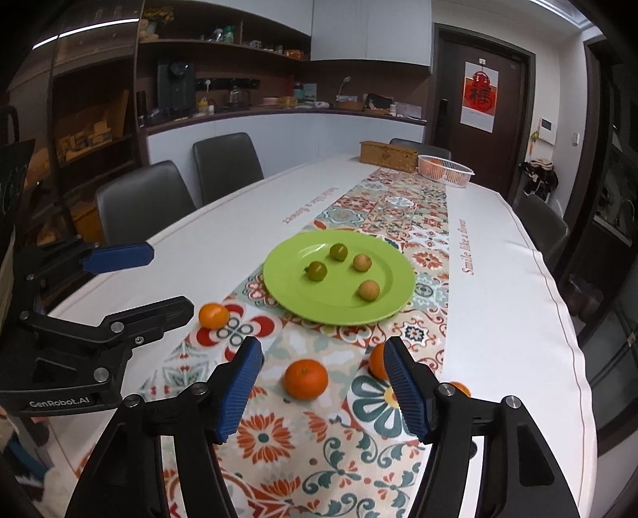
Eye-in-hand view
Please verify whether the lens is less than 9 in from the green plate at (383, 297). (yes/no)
No
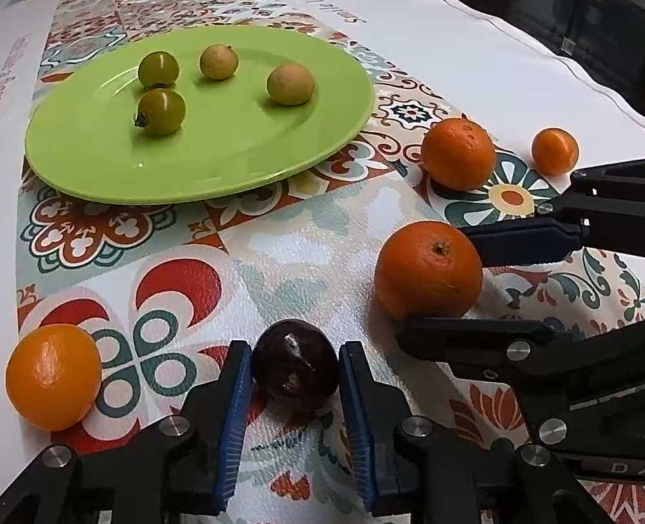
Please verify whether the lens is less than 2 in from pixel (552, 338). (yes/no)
No
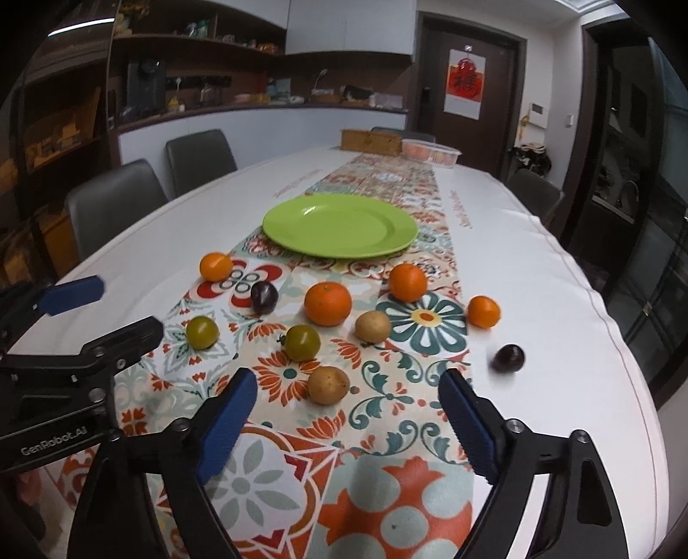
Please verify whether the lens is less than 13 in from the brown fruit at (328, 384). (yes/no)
Yes
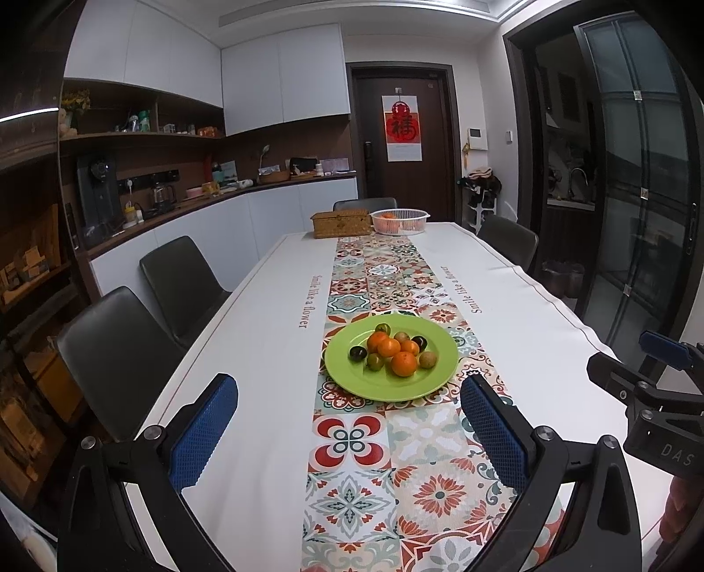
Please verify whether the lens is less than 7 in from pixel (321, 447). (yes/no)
No
